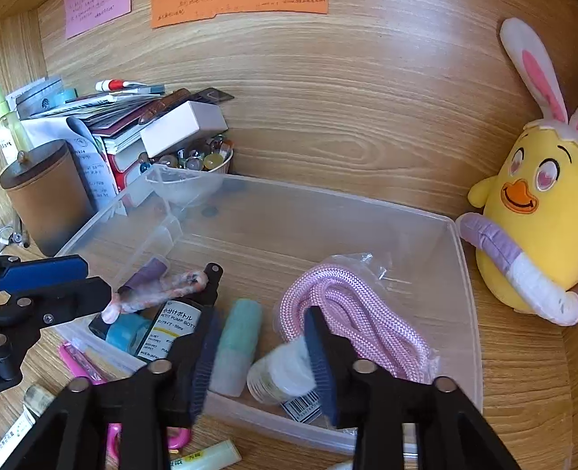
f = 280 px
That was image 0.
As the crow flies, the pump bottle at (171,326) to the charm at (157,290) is 3.2 cm.
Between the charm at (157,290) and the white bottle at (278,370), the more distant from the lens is the charm.
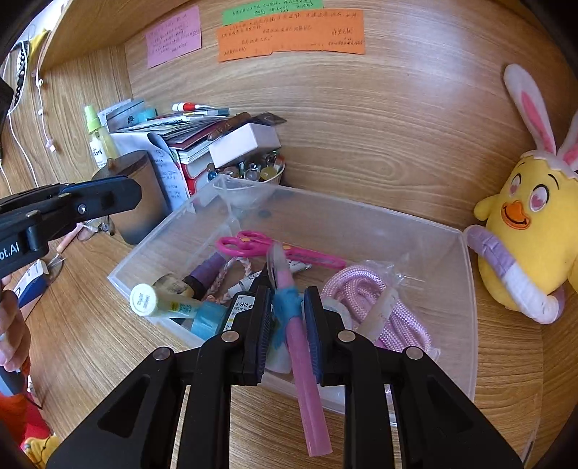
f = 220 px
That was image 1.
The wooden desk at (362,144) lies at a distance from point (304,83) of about 11.3 cm.
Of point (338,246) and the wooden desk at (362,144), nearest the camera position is point (338,246).
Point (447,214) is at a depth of 26.4 cm.
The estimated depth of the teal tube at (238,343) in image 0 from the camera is 16.5 cm.
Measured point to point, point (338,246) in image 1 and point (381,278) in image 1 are 6.1 cm apart.
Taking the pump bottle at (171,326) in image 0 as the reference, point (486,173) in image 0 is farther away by 11.9 cm.
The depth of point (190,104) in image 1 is 30.1 cm.
